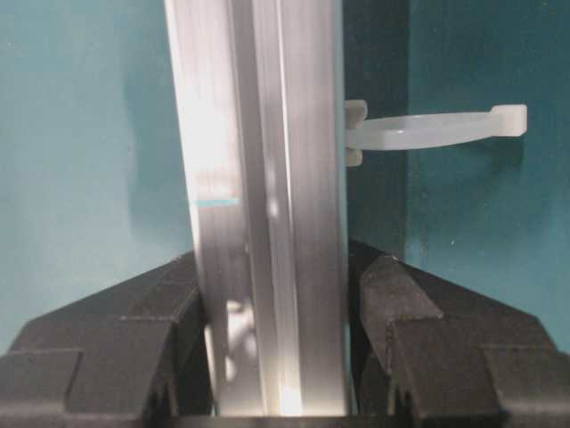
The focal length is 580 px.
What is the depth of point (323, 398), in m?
0.13
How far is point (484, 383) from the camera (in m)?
0.08
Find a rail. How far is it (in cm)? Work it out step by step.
Position in the image: (259, 134)
Edges: (190, 210), (345, 206)
Size in pixels = sqrt((345 - 190)**2 + (210 - 206)**2) = 155 px
Real size ~ 3.2 cm
Distance from the camera = focal length * real size / size in pixels = 580 * 3.2 / 155 = 12.0 cm
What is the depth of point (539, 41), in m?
0.15
